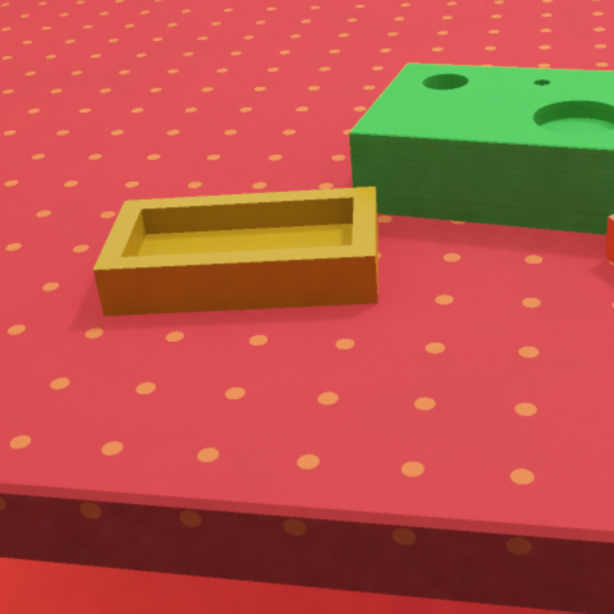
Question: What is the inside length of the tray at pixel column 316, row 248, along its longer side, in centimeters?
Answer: 8.0

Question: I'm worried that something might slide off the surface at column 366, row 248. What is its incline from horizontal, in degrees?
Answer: 0

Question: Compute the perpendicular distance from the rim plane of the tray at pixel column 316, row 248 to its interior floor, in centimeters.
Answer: 1.1

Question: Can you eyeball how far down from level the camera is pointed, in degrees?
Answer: 32

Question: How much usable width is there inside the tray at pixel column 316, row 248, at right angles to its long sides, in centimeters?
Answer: 3.7

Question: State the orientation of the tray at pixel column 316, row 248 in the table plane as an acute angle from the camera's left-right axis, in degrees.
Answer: 3

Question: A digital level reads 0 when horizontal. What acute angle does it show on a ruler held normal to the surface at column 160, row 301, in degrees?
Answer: 0

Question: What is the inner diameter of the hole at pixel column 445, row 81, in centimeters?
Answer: 1.9

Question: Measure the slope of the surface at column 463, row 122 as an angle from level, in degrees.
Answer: 0

